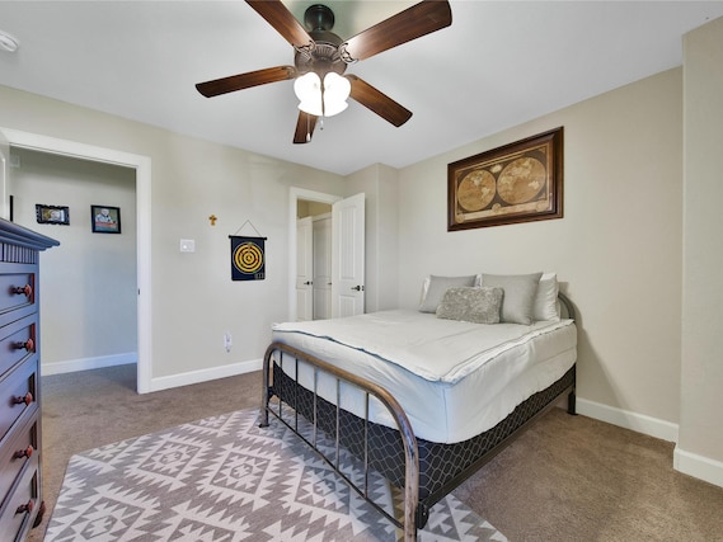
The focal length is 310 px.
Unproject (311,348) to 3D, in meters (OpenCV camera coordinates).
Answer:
(-0.28, 0.43, 1.71)

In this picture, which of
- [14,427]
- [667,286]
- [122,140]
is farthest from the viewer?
[122,140]

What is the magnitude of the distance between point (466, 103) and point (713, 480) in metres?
2.74

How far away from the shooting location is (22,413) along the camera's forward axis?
1042 mm

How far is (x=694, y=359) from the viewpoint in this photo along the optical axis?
1793 mm

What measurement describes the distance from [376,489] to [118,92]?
3.16 metres

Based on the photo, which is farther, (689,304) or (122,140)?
(122,140)

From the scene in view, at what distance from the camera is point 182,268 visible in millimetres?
2907

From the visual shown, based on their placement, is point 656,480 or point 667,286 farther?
point 667,286

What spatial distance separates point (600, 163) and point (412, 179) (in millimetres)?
1853

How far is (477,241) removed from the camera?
3.14 m

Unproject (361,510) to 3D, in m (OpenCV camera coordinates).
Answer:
(-0.01, 1.09, 1.40)

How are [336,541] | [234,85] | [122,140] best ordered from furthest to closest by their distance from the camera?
[122,140], [234,85], [336,541]

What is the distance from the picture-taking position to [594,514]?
146 centimetres

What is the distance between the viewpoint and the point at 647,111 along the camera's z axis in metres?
2.25

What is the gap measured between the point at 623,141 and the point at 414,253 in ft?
6.63

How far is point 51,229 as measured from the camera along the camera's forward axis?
3063mm

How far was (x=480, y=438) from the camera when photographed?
140 centimetres

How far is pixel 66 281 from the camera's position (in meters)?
3.14

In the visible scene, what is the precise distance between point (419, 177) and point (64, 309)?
166 inches

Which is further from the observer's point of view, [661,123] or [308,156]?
[308,156]

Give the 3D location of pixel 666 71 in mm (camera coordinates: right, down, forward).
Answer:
(2012, -1325, 2175)

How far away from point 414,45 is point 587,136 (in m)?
1.60
